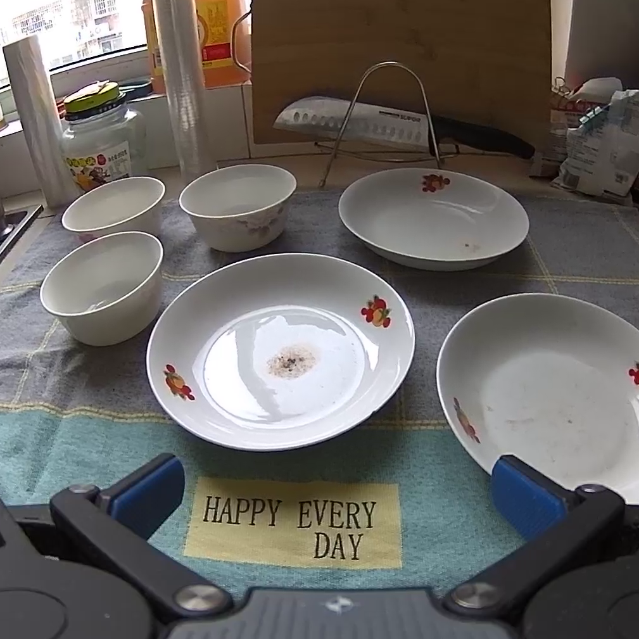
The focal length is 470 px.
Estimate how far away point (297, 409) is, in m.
0.286
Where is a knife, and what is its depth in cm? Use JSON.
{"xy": [313, 114], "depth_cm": 46.5}
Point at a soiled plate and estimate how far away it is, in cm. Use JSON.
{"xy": [419, 217], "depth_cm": 44.9}
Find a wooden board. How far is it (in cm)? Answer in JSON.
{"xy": [468, 19], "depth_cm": 41.9}
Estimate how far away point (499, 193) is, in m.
0.441
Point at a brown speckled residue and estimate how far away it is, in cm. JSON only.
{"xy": [296, 360], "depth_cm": 31.5}
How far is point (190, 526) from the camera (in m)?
0.236
